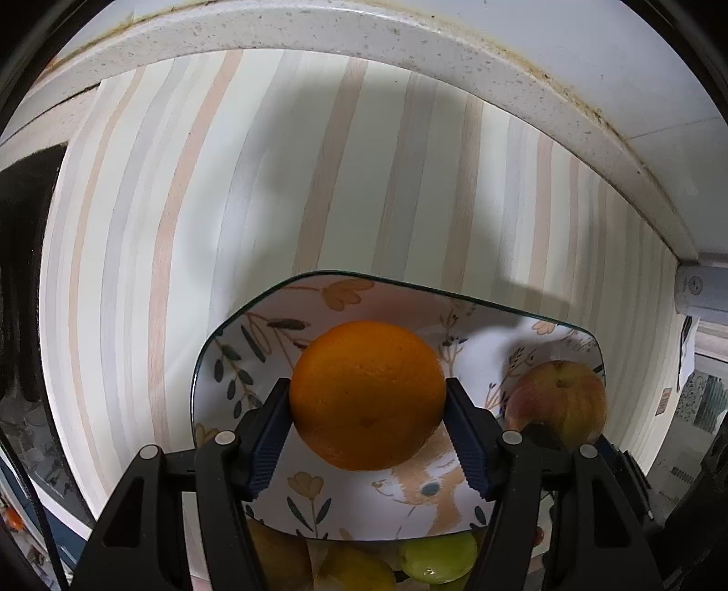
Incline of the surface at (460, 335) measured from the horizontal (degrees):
32
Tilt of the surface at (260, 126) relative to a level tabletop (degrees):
0
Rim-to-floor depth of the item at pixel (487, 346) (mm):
21
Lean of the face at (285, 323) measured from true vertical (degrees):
55
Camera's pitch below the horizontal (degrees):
80
